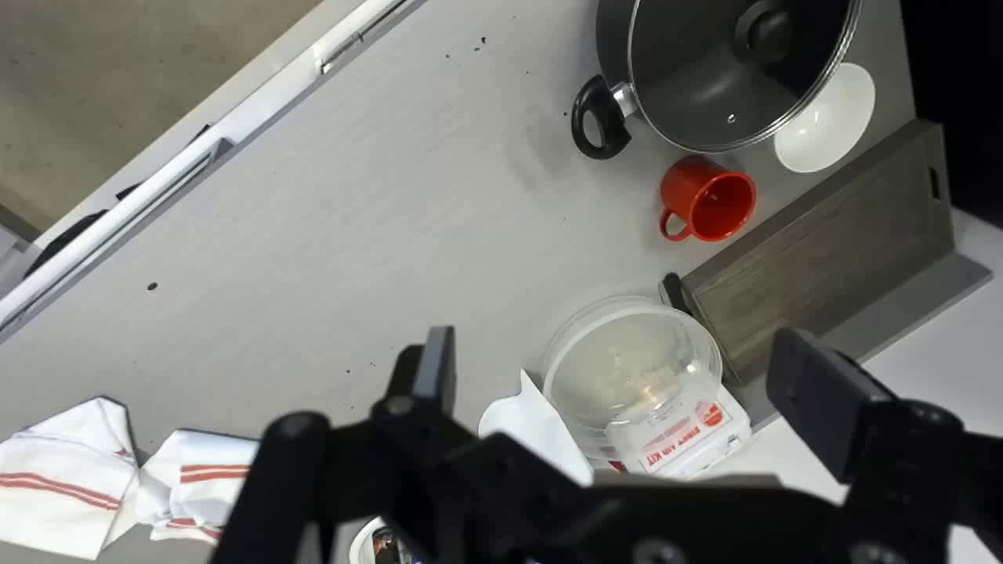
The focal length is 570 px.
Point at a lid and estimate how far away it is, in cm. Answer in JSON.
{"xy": [711, 53], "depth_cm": 64.6}
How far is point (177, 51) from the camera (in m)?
1.324
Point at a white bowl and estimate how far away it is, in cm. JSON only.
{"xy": [820, 135], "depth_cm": 74.7}
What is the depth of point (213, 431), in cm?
76.6
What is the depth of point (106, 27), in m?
1.261
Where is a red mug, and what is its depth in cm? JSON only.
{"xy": [708, 193], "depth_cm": 76.3}
